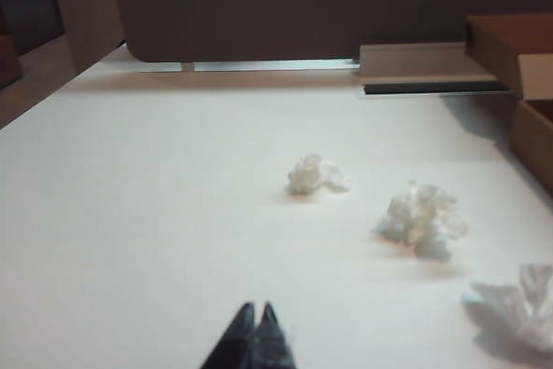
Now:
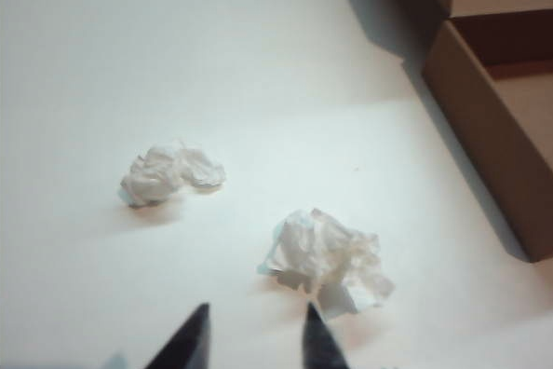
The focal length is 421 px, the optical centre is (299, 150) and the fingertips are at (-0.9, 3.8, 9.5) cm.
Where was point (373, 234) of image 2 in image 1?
[454, 198]
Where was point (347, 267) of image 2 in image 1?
[434, 215]
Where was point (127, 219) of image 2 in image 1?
[285, 199]
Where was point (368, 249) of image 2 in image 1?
[449, 205]
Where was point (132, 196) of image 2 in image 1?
[293, 182]
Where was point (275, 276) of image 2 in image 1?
[383, 235]
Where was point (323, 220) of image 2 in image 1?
[417, 185]
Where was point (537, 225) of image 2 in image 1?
out of view
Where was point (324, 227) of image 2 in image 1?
[418, 189]
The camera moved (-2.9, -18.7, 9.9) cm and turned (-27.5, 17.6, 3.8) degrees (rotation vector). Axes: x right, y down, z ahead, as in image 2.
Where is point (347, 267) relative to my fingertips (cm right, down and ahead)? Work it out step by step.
Same point in image 1: (434, 215)
Lens distortion: small
Corrected for the turn = (434, 215) rotated by (27.5, -17.6, -3.8) degrees = (298, 3)
Disparity in y = 3 − 267 = -264 px
Pixels from centre = 3 − 150 = -147 px
Depth = (focal length × move down − pixels from centre × move ahead) ÷ disparity = (421 × (-18.7) − (-147) × 9.9) ÷ (-264) = (-7872.7 − (-1455.3)) ÷ (-264) = -6417.4 ÷ (-264) = 24.3 cm
Right of the camera = (x − centre x) × depth ÷ focal length = (347 − 299) × 24.3 ÷ 421 = 2.8 cm
Down from the camera = (y − centre y) × depth ÷ focal length = (267 − 150) × 24.3 ÷ 421 = 6.8 cm
From the fingertips = (right, down, depth) − fingertips = (2.8, 6.8, 24.3) − (-0.9, 3.8, 9.5) = (3.7, 3.0, 14.8) cm
Between the fingers? no
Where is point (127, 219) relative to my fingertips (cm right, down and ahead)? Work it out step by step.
Same point in image 1: (285, 199)
Lens distortion: small
Corrected for the turn = (285, 199) rotated by (27.5, -17.6, -3.8) degrees = (138, -10)
Disparity in y = -10 − 219 = -229 px
Pixels from centre = -10 − 150 = -160 px
Depth = (focal length × move down − pixels from centre × move ahead) ÷ disparity = (421 × (-18.7) − (-160) × 9.9) ÷ (-229) = (-7872.7 − (-1584)) ÷ (-229) = -6288.7 ÷ (-229) = 27.5 cm
Right of the camera = (x − centre x) × depth ÷ focal length = (127 − 299) × 27.5 ÷ 421 = -11.2 cm
Down from the camera = (y − centre y) × depth ÷ focal length = (219 − 150) × 27.5 ÷ 421 = 4.5 cm
From the fingertips = (right, down, depth) − fingertips = (-11.2, 4.5, 27.5) − (-0.9, 3.8, 9.5) = (-10.3, 0.7, 18.0) cm
Between the fingers? no
